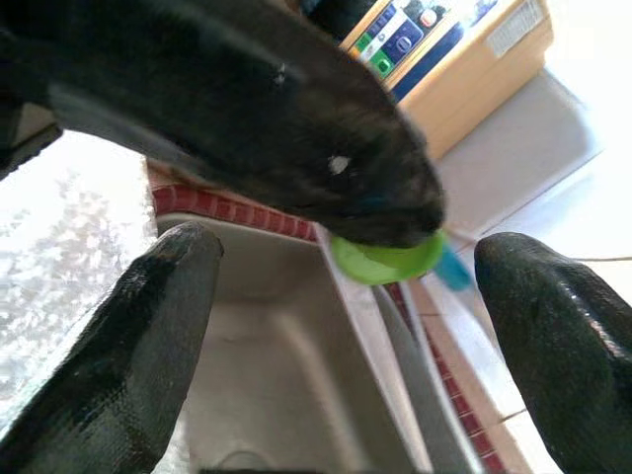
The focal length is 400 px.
Question: The green cap near 387,259: more than 4.9 cm from the lens or not?
Answer: yes

Question: Need depth of the surface at 101,322 from the camera. Use cm. No need to be exact. Number only.
Answer: 6

Question: between the surface at 131,309 and the surface at 51,284 which is further from camera
Answer: surface at 51,284

Question: Estimate how far from the lens the surface at 501,238 is. Use cm. No need to be exact. Number only.
Answer: 9

